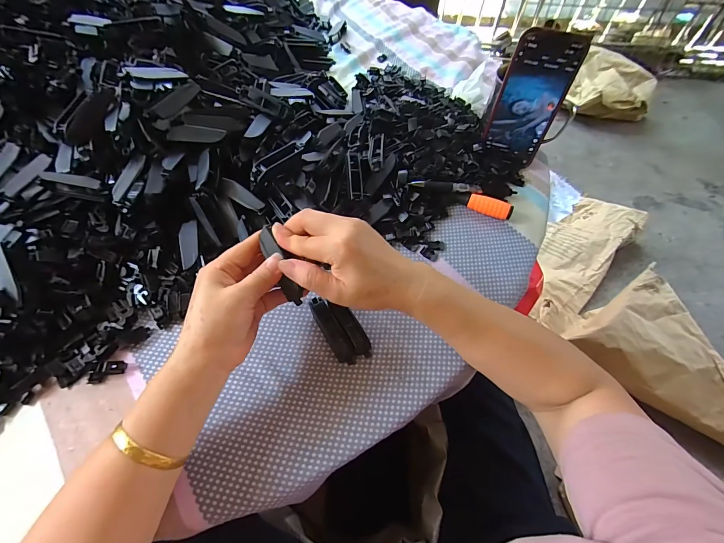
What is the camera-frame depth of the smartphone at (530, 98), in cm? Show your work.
Edge pixels: (580, 34), (519, 166)
True span across the view ≈ 18.5 cm
Span in the image = √((580 - 519)² + (166 - 34)²) = 145 px
Focal length ≈ 320 px
Distance from the camera = focal length × true span / span in the image = 320 × 18.5 / 145 = 40.8 cm
